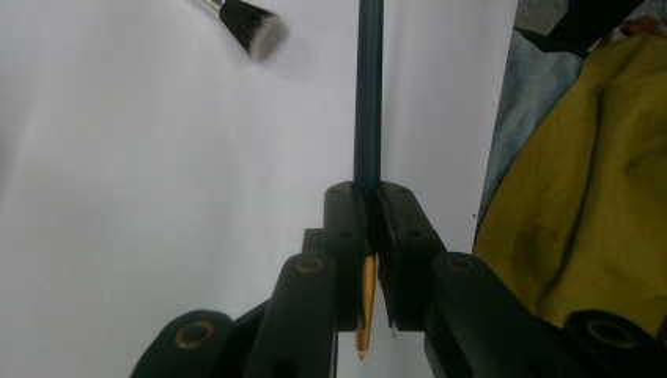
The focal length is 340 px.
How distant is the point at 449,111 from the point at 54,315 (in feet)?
0.755

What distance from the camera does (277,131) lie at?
186mm

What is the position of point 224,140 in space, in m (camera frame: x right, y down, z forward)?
(-0.059, -0.026, 0.182)

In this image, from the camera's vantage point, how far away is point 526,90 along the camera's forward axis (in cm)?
26.3

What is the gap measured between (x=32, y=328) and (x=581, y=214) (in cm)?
32.5

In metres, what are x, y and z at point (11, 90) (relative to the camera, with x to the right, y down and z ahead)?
(-0.164, -0.050, 0.173)

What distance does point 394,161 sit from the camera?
0.191m

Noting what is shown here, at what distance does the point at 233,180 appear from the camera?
0.590 feet

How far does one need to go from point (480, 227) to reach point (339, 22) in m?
0.174

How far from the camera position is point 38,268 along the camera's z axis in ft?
0.539

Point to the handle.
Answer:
(367,95)

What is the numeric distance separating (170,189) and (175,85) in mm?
56

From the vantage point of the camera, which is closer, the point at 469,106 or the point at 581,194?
the point at 469,106

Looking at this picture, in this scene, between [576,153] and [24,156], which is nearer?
[24,156]

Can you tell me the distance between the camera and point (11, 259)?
164 mm

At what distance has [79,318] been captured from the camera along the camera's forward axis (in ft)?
0.537

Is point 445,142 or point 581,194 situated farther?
point 581,194

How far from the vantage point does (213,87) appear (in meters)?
0.185
